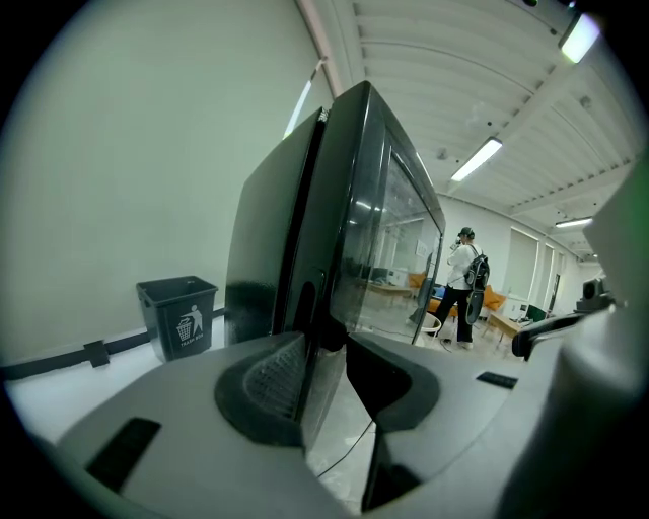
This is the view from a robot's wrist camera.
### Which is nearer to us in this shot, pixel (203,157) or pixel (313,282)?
Pixel (313,282), by the look of it.

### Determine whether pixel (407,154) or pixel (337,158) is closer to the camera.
Pixel (337,158) is closer.

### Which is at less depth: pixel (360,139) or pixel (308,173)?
pixel (360,139)

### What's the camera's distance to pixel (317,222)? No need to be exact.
I'd say 104 millimeters.

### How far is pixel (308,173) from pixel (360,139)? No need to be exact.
Approximately 48 millimeters.

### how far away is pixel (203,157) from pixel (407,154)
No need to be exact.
It comes to 730 millimeters.

